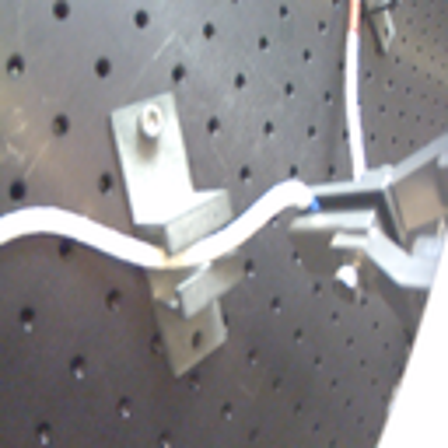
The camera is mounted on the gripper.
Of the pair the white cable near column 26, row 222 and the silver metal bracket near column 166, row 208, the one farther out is the silver metal bracket.
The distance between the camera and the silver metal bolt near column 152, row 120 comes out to fourteen centimetres.
